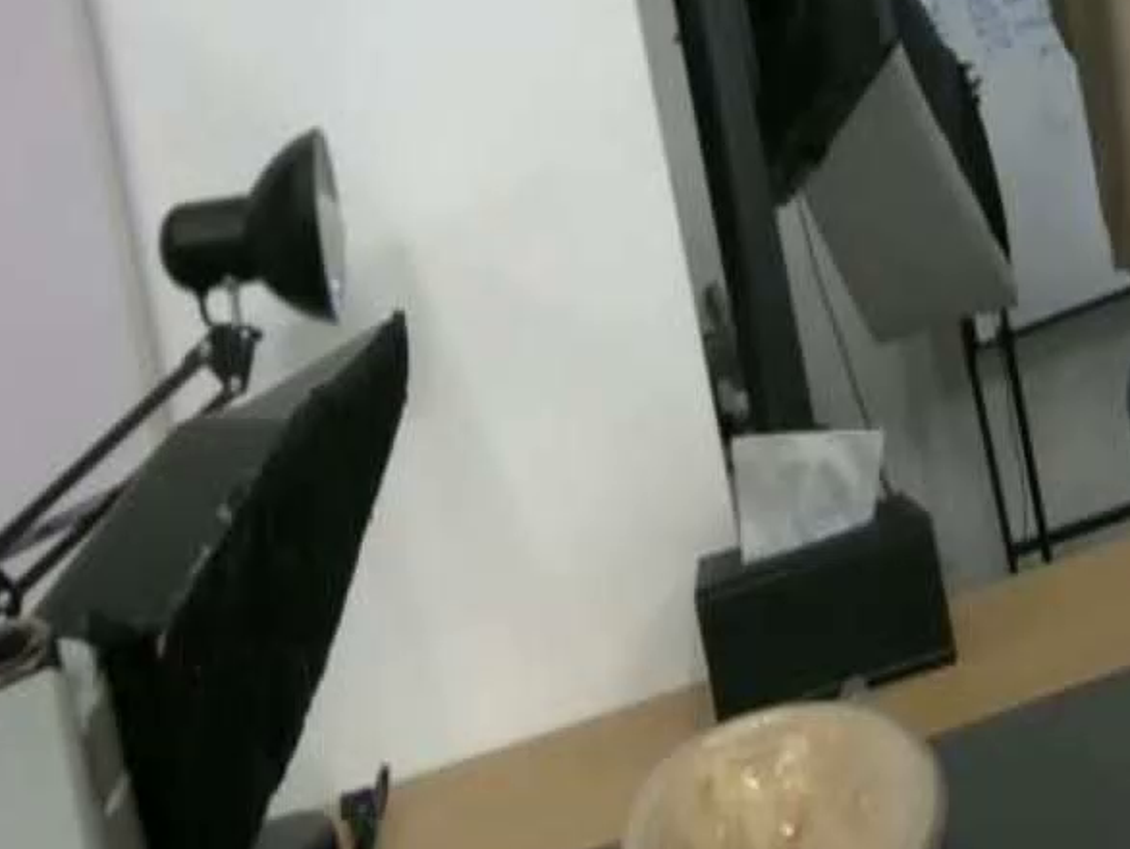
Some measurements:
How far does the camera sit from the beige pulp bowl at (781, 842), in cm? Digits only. 50.0
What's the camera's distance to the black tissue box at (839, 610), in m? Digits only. 0.746
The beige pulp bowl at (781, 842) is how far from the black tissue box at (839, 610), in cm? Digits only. 26.0
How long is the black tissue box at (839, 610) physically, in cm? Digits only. 19.1
